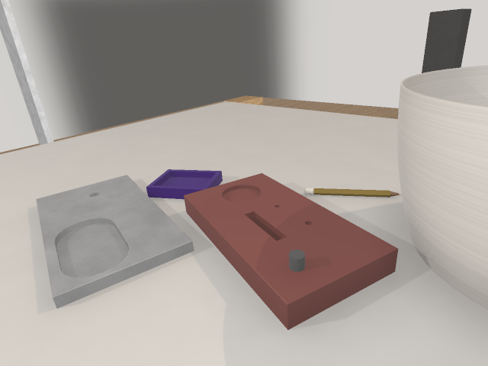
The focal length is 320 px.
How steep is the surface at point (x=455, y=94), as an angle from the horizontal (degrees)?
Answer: 86
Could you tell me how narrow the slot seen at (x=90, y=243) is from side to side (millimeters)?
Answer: 51
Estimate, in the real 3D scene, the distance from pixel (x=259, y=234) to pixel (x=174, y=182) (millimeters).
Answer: 182
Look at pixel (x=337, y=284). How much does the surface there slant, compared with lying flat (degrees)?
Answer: 89
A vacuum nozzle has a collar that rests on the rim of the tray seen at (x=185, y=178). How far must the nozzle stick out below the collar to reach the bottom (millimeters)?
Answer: 8
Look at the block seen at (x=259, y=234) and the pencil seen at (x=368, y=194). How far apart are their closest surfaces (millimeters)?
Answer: 27
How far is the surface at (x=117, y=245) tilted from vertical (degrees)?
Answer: 90
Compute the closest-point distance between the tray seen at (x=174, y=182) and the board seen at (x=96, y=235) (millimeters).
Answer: 4
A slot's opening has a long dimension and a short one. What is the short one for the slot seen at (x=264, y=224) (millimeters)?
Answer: 9
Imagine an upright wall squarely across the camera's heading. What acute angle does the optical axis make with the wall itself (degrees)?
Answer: 66
